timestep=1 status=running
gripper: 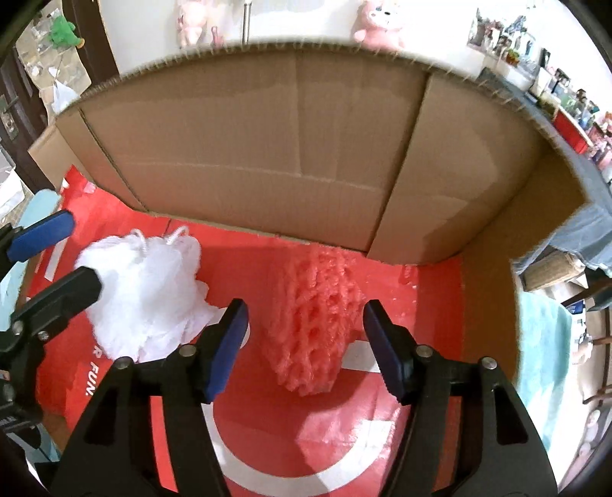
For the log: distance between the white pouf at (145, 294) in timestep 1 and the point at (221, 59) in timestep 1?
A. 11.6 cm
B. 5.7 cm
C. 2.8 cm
A

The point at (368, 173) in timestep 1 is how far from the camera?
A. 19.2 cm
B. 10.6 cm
B

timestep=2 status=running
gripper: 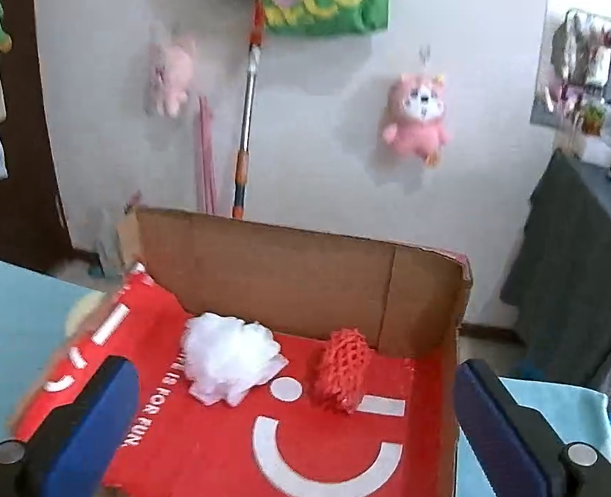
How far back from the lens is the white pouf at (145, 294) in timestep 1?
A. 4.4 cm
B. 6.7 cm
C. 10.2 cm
C

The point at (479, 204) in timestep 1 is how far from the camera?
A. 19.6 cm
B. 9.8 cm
B

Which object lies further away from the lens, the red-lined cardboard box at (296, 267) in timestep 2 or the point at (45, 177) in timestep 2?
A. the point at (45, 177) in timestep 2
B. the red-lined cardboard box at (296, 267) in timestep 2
A

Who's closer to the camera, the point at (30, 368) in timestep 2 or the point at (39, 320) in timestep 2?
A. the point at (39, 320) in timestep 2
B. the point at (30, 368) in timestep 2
B

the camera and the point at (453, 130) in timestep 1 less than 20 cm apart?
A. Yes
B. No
A

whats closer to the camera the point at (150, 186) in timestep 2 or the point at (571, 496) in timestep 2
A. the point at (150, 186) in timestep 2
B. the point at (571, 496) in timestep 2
B

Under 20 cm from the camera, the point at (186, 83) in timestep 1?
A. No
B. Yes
B

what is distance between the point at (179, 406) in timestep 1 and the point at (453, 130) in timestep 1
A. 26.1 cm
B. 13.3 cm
B

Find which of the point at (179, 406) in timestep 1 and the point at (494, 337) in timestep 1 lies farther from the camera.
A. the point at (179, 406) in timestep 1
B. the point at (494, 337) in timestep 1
B

